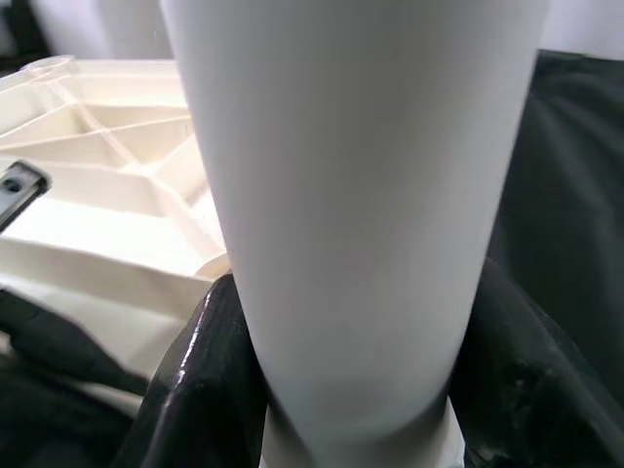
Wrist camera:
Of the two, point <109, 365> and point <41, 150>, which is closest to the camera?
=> Point <109, 365>.
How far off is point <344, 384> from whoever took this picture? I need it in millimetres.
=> 56 mm.
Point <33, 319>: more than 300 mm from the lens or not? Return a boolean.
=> False
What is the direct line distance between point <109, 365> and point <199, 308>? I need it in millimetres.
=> 122 mm.
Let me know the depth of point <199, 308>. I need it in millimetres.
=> 67 mm.
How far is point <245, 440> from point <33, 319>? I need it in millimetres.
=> 135 mm.
